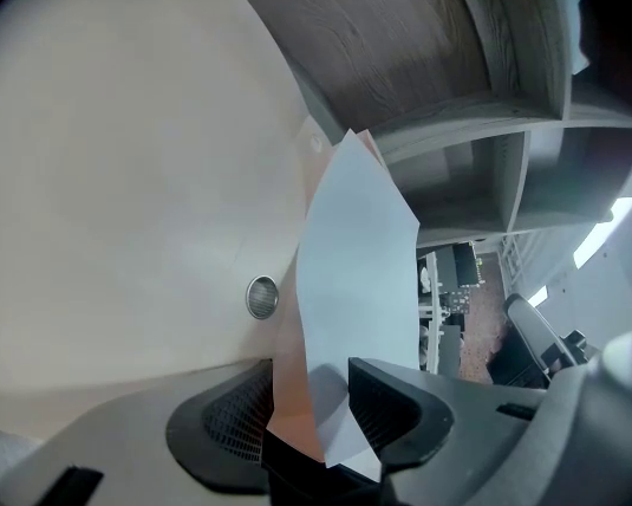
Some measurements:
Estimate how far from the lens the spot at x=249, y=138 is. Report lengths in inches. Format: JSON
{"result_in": 4.6}
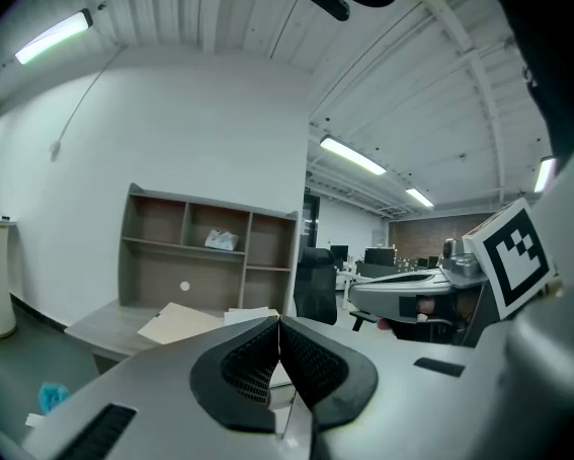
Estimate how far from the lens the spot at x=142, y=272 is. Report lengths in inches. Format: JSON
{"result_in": 23.7}
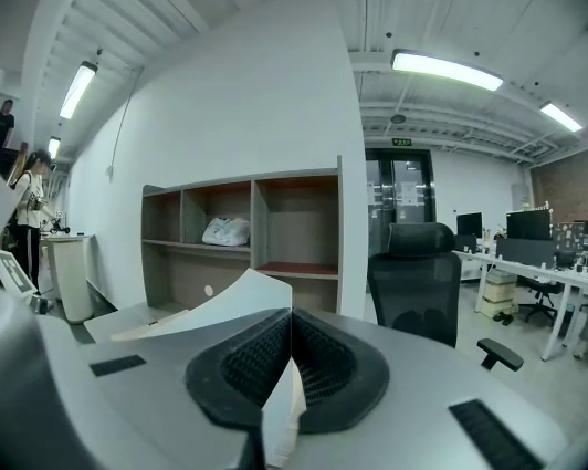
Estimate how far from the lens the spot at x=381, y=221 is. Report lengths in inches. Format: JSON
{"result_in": 116.6}
